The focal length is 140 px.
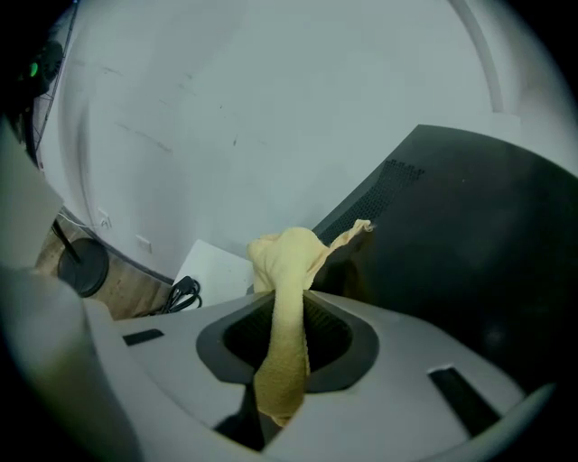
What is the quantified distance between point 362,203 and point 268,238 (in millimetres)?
119

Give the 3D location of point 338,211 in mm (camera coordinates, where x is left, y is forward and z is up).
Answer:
(-68, 194, 20)

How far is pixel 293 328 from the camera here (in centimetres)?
9.2

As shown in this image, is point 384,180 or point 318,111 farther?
point 318,111

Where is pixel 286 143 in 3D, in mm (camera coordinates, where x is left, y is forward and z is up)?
(14, 327, 216)

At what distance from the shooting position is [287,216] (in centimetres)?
46.4

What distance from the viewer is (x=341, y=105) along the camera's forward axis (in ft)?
0.895

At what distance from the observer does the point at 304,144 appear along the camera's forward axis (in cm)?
33.3

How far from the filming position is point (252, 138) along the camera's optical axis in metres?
0.310

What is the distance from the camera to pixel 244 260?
1.356 ft

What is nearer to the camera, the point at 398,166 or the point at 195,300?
the point at 398,166

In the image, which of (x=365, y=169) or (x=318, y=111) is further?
(x=365, y=169)

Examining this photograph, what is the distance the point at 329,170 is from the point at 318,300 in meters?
0.375

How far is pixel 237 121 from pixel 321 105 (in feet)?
0.711

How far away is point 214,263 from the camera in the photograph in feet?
1.106

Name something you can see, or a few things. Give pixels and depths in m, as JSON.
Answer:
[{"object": "yellow cloth", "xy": [290, 263], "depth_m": 0.113}]

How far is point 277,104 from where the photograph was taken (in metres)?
0.265

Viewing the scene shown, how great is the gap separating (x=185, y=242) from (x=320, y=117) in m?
0.662
